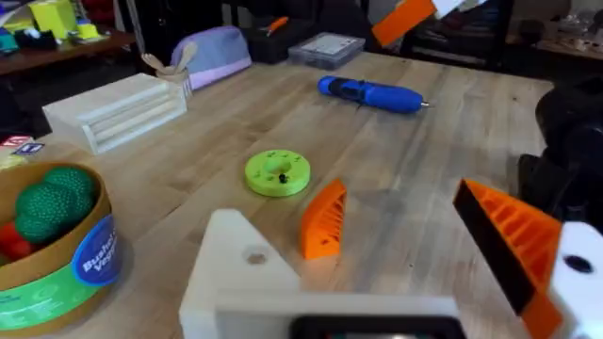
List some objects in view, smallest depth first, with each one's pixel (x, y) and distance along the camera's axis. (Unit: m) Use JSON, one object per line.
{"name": "wooden vegetable basket", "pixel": [58, 254], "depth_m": 0.253}
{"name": "green toy vegetable", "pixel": [46, 209], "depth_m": 0.281}
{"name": "green round disc", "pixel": [272, 172], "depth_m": 0.482}
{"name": "white wooden box", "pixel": [97, 121], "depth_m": 0.520}
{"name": "blue electric screwdriver", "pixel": [391, 98], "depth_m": 0.629}
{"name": "wooden spoon", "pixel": [189, 50], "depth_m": 0.646}
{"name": "purple pouch", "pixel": [222, 52], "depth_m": 0.751}
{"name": "clear plastic case", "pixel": [325, 51], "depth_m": 0.838}
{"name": "yellow box", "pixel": [86, 31], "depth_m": 1.365}

